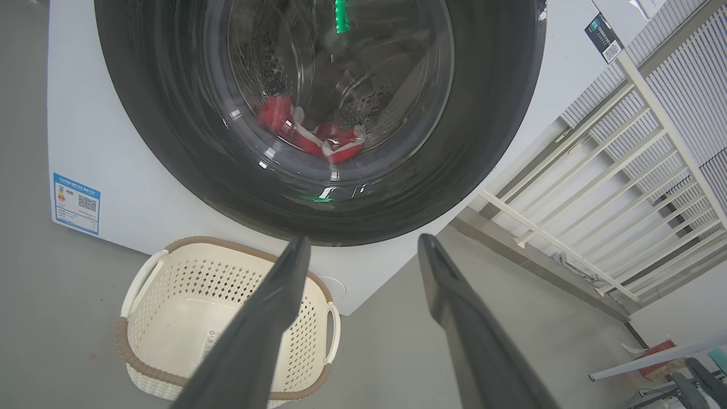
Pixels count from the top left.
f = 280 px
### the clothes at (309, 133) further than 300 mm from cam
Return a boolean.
True

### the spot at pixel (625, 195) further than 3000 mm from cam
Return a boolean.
False

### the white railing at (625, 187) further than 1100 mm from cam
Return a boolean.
True

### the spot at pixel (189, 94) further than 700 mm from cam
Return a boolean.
False

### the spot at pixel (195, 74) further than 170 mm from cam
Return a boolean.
True

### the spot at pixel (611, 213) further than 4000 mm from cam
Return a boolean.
False

